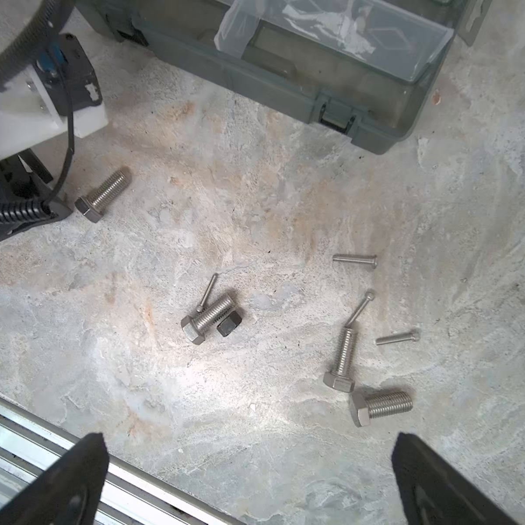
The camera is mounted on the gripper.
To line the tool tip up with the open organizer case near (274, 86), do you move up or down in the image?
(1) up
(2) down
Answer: 1
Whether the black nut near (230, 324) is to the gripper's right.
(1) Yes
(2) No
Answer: 2
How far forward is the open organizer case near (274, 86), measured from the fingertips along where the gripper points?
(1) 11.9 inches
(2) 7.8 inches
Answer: 2
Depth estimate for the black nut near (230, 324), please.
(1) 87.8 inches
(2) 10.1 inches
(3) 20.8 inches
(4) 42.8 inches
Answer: 2
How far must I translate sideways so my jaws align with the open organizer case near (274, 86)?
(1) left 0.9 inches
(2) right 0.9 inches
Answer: 2
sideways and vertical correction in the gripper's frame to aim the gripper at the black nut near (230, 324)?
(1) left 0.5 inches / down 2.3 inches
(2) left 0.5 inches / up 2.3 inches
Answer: 1
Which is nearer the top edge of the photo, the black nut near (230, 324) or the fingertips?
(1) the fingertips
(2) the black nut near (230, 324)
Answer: 2
